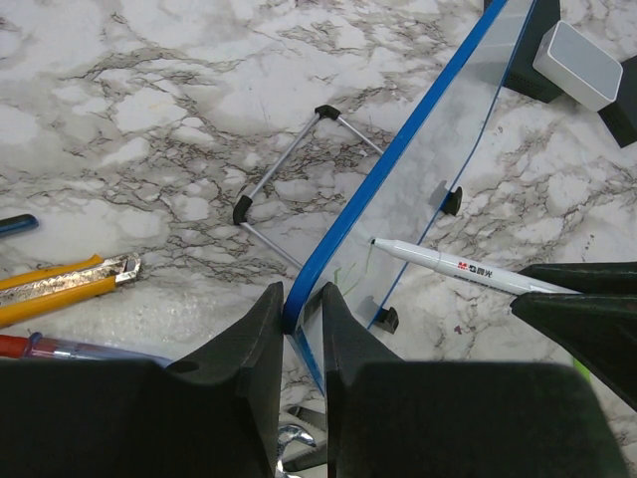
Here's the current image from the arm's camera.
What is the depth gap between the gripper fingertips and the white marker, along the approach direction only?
2.1 centimetres
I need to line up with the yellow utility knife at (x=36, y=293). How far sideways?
19.2 centimetres to the left
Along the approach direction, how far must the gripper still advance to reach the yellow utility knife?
6.5 centimetres
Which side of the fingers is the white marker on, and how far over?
6.5 centimetres to the right
